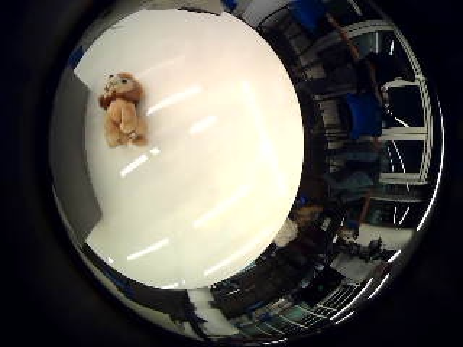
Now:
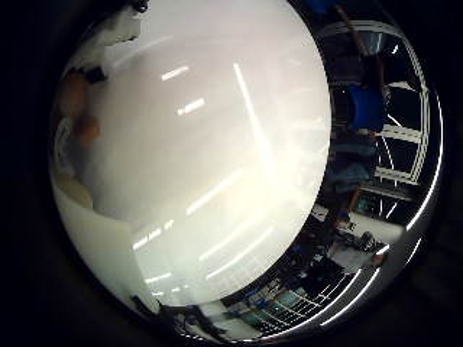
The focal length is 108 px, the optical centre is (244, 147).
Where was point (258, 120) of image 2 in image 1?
[225, 136]
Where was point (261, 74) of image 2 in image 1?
[227, 113]
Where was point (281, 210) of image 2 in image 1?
[250, 193]
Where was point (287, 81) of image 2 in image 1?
[246, 112]
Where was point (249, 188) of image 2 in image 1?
[222, 170]
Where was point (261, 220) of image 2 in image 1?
[232, 195]
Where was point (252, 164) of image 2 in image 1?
[223, 157]
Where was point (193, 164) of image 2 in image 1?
[195, 153]
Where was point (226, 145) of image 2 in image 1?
[209, 147]
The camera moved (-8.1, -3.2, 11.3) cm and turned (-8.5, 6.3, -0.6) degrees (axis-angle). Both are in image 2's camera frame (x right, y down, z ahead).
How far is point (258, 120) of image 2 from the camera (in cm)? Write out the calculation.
In image 1: (225, 136)
Lens distortion: small
With the camera's turn undone = (225, 136) rotated by (8.5, -6.3, 0.6) degrees = (212, 119)
Parallax in x = 212 - 258 = -46 px
Pixels from centre = 212 - 244 = -32 px
Depth = (focal length * move right - pixels from centre * move ahead) / parallax = (108 * (-8.1) - (-32) * 11.3) / (-46) = (-874.8 - (-361.6)) / (-46) = -513.2 / (-46) = 11.2 cm
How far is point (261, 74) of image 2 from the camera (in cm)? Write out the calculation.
In image 1: (227, 113)
Lens distortion: too large to triangulate
Estimated depth: about 10.4 cm
